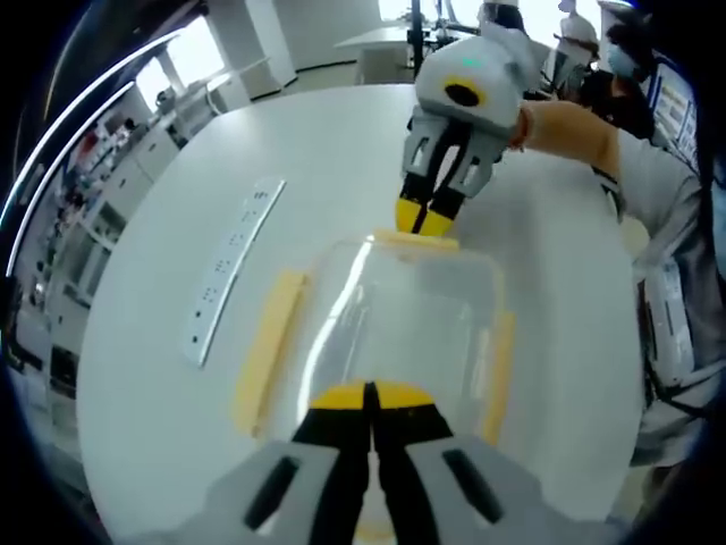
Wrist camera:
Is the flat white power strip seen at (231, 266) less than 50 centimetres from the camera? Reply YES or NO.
YES
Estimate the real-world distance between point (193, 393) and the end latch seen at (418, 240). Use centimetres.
30.5 centimetres
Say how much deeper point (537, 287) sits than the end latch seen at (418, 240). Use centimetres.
4.4 centimetres
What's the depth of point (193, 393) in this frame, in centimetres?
20.7 centimetres
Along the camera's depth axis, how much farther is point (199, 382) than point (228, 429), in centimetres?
2.8 centimetres
